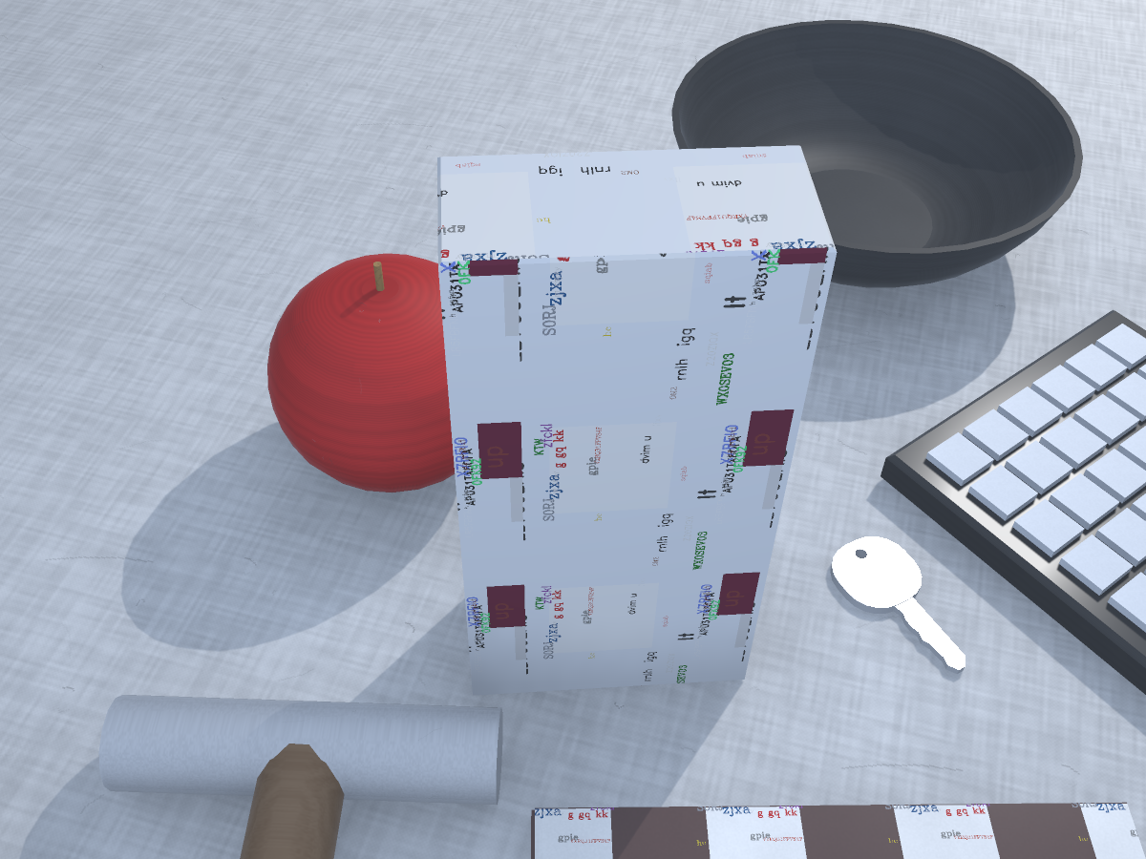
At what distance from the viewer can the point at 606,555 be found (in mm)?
343

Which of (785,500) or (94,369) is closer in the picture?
(785,500)

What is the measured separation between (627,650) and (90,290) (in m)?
0.28

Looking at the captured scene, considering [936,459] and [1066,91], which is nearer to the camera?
[936,459]

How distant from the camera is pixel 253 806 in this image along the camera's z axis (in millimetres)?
344

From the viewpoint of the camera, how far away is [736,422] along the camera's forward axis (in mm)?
307

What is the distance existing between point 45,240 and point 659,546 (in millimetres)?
334

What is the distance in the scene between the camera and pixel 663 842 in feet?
1.15

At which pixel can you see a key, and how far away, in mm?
(891, 591), 416 mm

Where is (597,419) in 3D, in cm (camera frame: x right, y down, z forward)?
(0.6, -0.2, 30.3)

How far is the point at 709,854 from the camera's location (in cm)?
34.7

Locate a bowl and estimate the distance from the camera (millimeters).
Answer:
(893, 140), 578 millimeters

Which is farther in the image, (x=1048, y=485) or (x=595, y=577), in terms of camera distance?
(x=1048, y=485)

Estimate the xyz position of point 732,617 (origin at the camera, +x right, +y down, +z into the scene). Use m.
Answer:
(0.046, 0.055, 0.369)

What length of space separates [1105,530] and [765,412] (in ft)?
0.57

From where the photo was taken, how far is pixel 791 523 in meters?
0.44

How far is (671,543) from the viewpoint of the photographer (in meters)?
0.34

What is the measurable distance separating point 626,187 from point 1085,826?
0.22 m

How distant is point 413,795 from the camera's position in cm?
35.4
